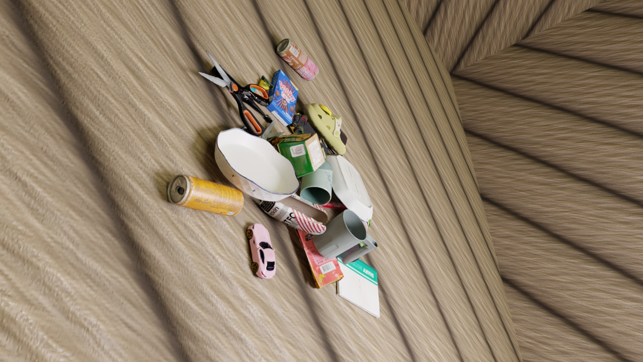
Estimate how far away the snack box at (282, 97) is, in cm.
128.8
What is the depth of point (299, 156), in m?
1.094
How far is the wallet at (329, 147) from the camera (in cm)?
148.4
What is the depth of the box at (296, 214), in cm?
106.8
